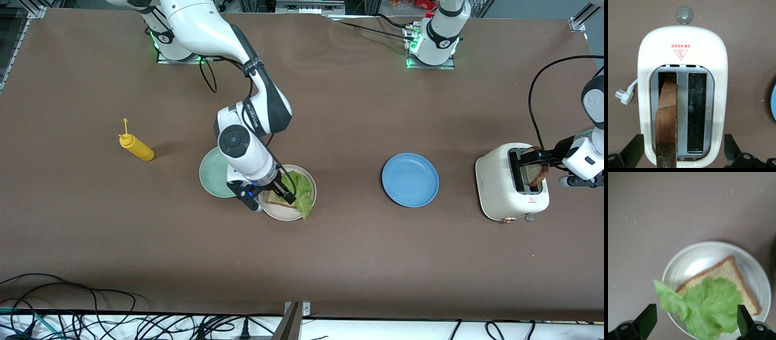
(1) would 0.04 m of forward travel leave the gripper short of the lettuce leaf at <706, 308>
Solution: yes
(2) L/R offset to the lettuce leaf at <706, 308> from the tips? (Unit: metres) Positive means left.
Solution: -0.010
